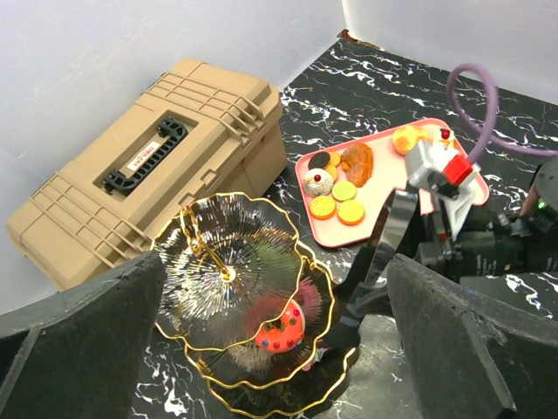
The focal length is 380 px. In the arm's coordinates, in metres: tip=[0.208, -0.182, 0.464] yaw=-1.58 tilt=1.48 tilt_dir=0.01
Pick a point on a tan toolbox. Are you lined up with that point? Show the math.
Tan toolbox: pixel (193, 146)
Spot straight below the gripper: (345, 409)
Error right in the picture ≈ -0.179 m
Error up in the picture ≈ 0.324 m
Picture right, in the arm's axes = (cos(yaw), sin(yaw)) = (cos(-1.58), sin(-1.58)) = (-0.009, -1.000)
Picture up, in the arm's axes = (-sin(yaw), cos(yaw)) = (1.000, -0.009)
Move = error right × picture right + error up × picture up = -0.179 × (-0.009, -1.000) + 0.324 × (1.000, -0.009) = (0.326, 0.176) m
New position = tip + move = (0.208, -0.182) + (0.326, 0.176) = (0.534, -0.006) m
Length of the move = √(0.326² + 0.176²) = 0.370 m
Lined up (within 0.02 m)? 0.370 ≥ 0.02, so no
